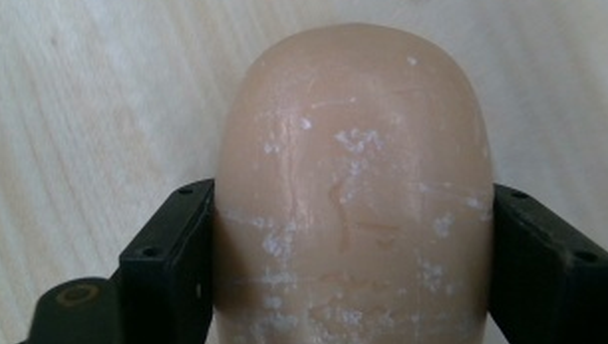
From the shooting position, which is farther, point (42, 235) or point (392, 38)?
point (42, 235)

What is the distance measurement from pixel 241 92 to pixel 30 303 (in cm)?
8.5

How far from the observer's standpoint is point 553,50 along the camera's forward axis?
0.378 feet

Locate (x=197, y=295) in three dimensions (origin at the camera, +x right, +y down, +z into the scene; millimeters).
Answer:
(-19, 22, 77)

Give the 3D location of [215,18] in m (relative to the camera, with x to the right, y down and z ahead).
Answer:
(-0.023, -0.040, 0.112)

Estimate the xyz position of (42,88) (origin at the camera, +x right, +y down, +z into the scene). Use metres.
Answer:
(-0.068, -0.022, 0.111)

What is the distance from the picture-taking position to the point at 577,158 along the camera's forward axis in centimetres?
11.7

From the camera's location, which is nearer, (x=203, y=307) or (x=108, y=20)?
(x=203, y=307)

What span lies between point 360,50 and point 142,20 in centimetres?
6.4

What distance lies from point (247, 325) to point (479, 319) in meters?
0.044

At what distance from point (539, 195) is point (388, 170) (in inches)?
2.66

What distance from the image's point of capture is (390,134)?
0.073 m

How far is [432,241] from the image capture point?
0.073 m

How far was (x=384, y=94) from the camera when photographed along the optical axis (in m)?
0.074

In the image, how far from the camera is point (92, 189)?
113 mm

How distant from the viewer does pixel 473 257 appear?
0.078m

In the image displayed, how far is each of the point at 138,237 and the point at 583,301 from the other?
0.071 metres

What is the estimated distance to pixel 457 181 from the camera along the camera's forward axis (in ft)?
0.248

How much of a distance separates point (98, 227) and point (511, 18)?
0.402 feet

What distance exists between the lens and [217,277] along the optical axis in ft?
0.269
